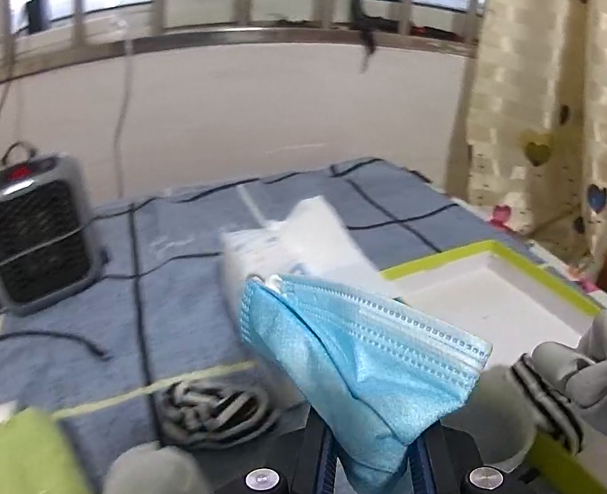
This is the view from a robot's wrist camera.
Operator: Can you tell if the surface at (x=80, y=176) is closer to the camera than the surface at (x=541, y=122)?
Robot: yes
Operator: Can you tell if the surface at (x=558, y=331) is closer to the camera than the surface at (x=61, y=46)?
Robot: yes
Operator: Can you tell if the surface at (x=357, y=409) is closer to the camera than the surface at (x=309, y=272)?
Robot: yes
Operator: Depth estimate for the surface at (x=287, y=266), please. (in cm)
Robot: 28.1
